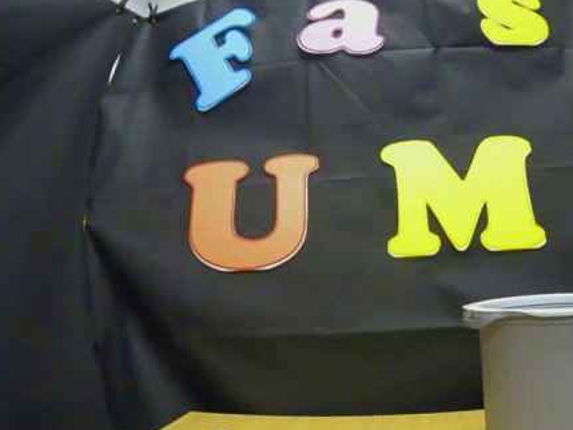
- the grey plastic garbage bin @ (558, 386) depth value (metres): 0.305
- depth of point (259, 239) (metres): 0.928
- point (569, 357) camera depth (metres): 0.305
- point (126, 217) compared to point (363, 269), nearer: point (363, 269)
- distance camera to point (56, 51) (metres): 0.984
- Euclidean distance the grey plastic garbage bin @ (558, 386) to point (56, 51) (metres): 1.352
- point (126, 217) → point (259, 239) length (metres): 0.362
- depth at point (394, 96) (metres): 0.946
